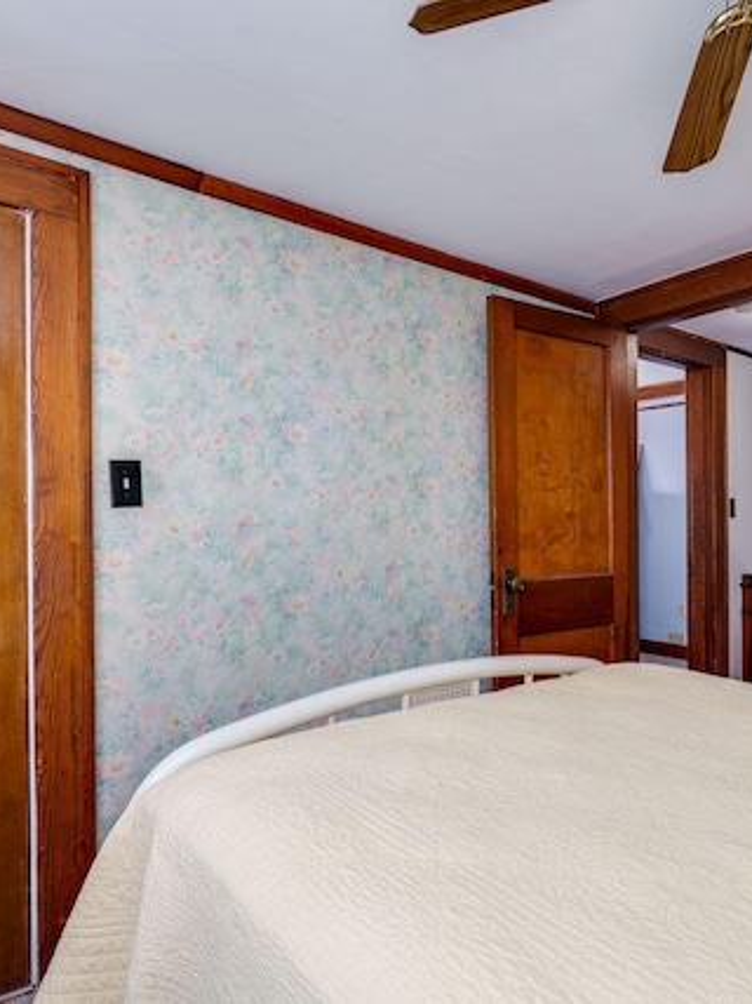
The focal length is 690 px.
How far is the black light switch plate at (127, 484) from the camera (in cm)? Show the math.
Edges: (125, 459), (125, 508)
Real size ≈ 12.9 cm
Size in the image = 508 - 459 = 49 px
Distance = focal length × real size / size in the image = 690 × 12.9 / 49 = 181.7 cm
